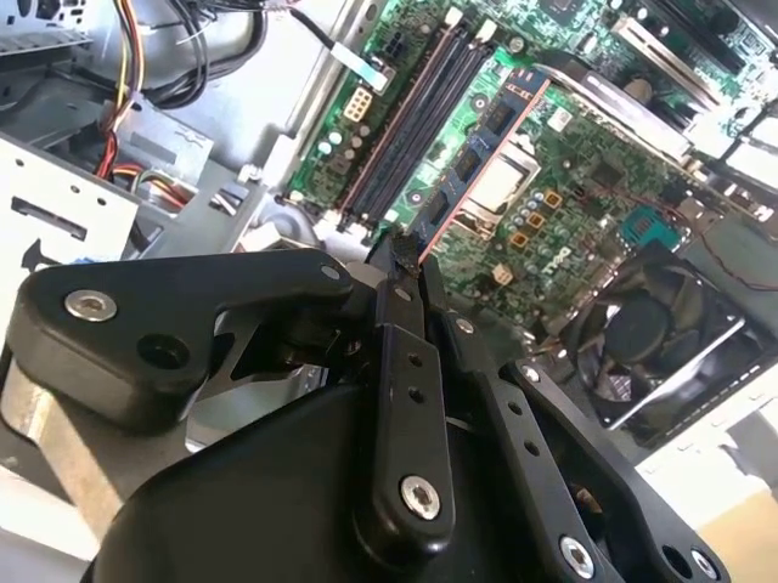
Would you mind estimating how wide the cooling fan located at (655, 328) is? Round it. 9 centimeters.
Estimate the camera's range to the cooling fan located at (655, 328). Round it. 28 centimeters.
